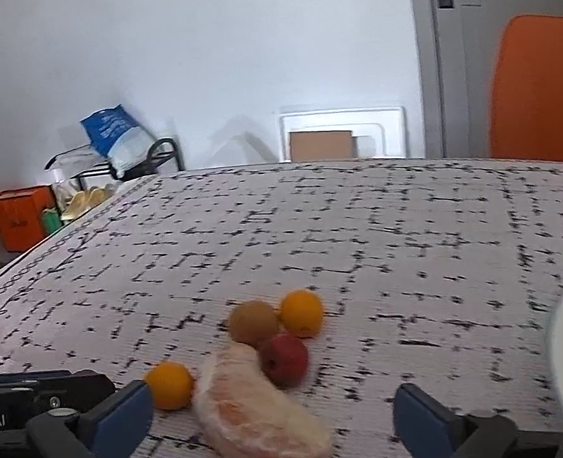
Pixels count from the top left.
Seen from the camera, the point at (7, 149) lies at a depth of 2.302 m.
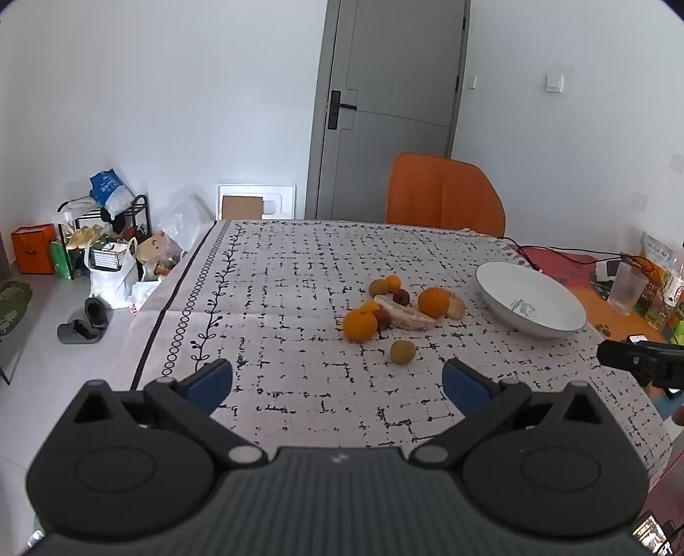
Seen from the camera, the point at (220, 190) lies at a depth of 1.723 m.
